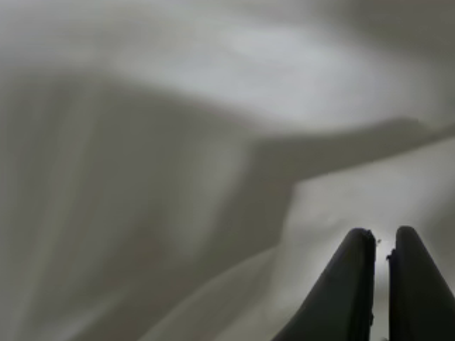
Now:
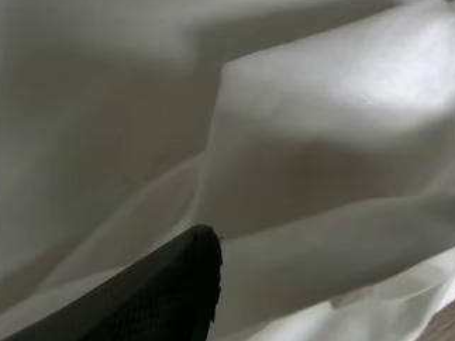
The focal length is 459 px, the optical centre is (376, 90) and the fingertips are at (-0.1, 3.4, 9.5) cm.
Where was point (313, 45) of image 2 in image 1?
[371, 171]
